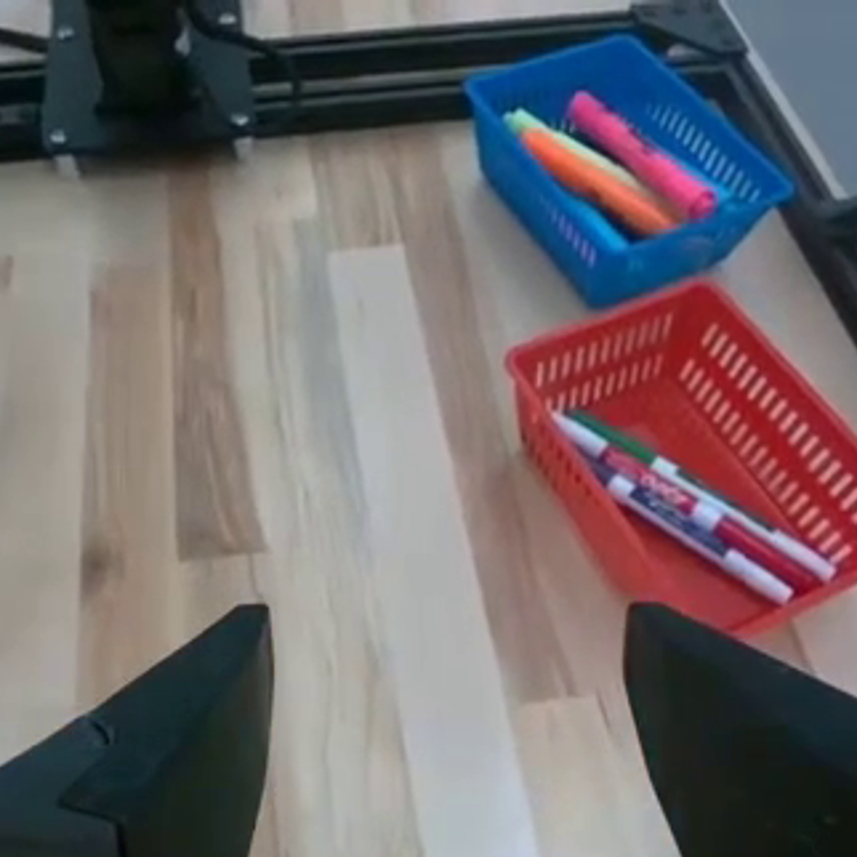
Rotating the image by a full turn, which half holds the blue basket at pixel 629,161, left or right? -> right
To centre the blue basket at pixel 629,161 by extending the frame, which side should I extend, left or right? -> right
